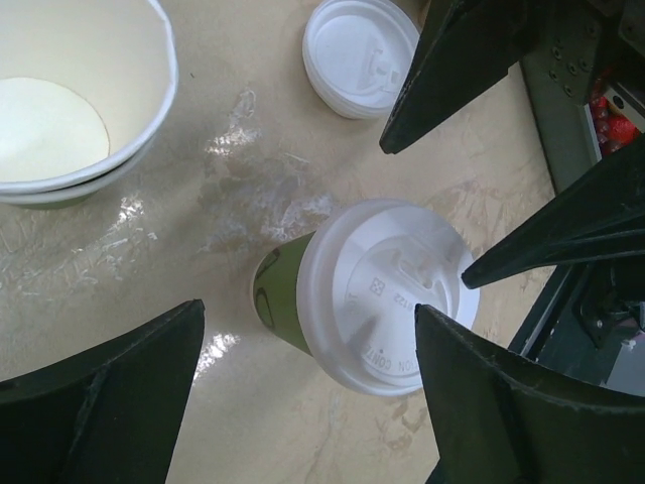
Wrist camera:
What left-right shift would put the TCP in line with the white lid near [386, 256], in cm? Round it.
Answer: 3cm to the right
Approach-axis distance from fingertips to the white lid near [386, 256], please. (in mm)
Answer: about 28mm
